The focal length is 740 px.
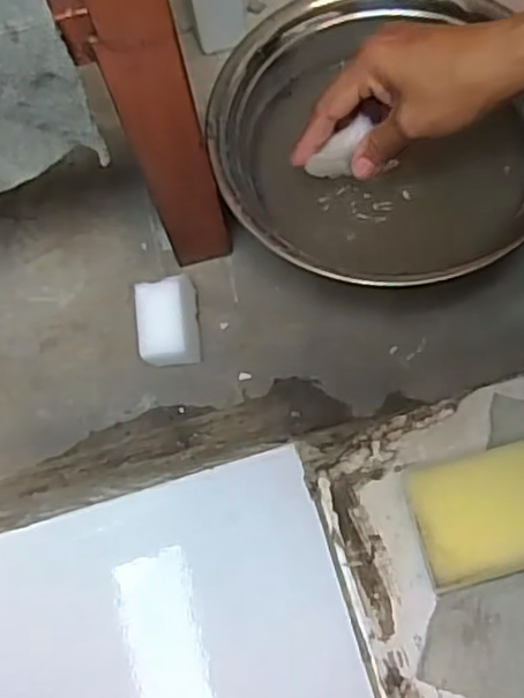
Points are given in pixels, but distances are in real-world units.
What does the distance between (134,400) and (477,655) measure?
268 mm

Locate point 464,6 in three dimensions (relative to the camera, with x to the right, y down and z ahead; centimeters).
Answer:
(14.0, -23.3, 50.6)

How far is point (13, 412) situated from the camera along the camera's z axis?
0.504 m

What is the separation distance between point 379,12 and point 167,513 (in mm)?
372

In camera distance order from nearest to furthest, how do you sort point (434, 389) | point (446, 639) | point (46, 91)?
1. point (46, 91)
2. point (446, 639)
3. point (434, 389)

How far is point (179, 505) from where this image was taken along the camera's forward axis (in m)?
0.464

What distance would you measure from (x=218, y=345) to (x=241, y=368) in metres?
0.023

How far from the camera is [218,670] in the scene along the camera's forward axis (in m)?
0.421

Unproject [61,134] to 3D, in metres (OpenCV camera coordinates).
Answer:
(-0.101, -0.109, 0.403)

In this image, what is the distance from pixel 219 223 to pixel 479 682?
0.325m

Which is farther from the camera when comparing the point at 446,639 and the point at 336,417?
the point at 336,417

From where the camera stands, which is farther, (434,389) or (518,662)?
(434,389)

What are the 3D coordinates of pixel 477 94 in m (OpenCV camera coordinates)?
(0.119, -0.139, 0.401)

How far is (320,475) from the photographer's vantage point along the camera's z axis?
0.461 meters

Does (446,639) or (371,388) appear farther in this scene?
(371,388)

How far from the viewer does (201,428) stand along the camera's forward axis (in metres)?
0.485

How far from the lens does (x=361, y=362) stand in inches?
19.28

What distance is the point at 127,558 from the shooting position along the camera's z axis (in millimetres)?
455

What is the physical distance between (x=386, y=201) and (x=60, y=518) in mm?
293

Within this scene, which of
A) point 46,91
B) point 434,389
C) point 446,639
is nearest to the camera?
point 46,91

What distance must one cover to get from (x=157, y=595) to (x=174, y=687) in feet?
0.174

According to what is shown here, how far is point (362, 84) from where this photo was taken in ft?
1.385

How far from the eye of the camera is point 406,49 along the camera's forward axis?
0.410 metres
